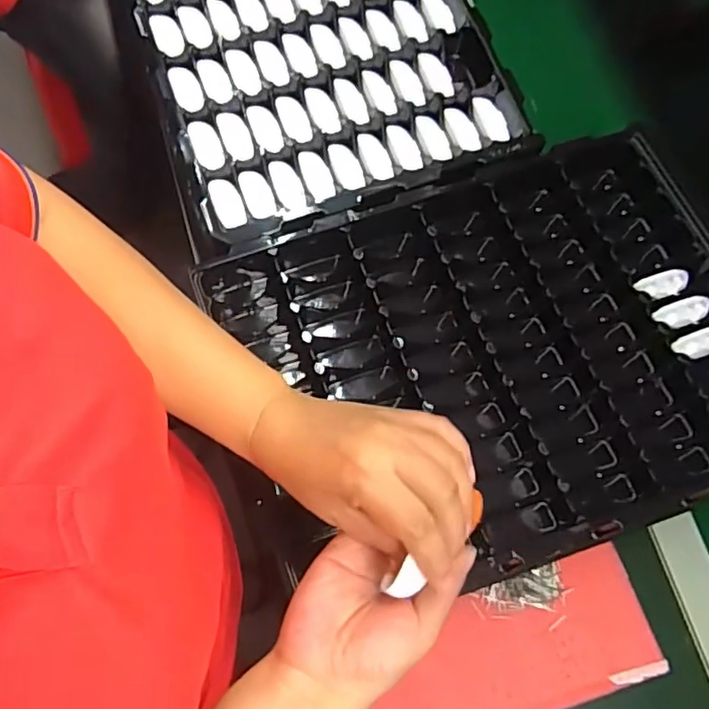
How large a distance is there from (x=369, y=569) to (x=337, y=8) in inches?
23.34

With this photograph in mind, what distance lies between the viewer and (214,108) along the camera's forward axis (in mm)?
621

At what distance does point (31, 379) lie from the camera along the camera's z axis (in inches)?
7.88

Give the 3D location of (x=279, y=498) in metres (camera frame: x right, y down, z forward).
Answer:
(-0.060, 0.113, 0.450)

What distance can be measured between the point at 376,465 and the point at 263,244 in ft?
0.983

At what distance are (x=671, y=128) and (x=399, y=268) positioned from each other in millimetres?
568

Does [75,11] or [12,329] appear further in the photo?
[75,11]

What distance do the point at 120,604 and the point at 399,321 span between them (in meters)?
0.383

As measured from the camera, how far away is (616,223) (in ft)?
2.051

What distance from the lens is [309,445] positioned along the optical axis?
12.81 inches

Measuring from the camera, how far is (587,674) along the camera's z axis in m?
0.519

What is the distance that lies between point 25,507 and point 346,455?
0.167 metres

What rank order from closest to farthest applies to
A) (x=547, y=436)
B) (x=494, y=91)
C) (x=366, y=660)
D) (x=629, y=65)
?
(x=366, y=660)
(x=547, y=436)
(x=494, y=91)
(x=629, y=65)

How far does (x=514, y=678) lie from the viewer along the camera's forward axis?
1.671ft

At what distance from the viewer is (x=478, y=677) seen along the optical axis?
1.663 feet

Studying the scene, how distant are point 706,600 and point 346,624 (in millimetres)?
409

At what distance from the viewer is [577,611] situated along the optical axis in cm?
53.9

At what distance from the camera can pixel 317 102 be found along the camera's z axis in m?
0.645

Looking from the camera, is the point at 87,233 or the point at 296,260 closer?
the point at 87,233

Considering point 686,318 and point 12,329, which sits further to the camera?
point 686,318

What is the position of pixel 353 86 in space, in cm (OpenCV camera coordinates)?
(-0.5, -27.6, 65.3)

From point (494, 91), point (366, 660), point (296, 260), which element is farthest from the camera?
point (494, 91)

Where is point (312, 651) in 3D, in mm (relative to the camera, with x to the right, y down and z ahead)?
(-24, 162, 308)
